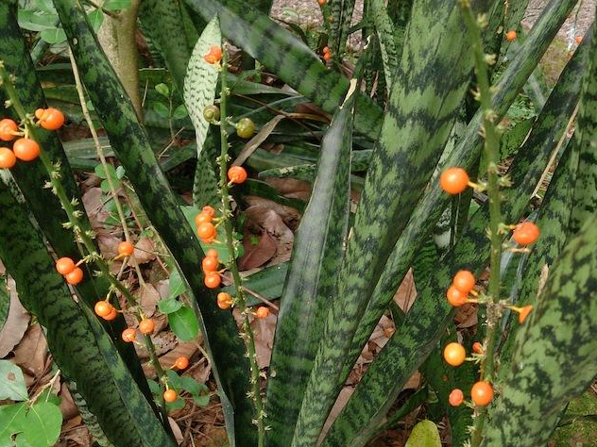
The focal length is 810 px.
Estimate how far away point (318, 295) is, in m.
0.806
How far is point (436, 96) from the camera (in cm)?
54.2
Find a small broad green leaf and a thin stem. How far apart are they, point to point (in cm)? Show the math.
Small broad green leaf: at (202, 80), depth ≈ 78.1 cm
Thin stem: at (237, 275), depth ≈ 73.3 cm
Gap in the image plane ≈ 19.0 cm
Depth gap = 78.1 − 73.3 = 4.8 cm
Total distance = √(gap in the image plane² + depth gap²) = √(19.0² + 4.8²) = 19.6 cm
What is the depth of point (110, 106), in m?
0.695
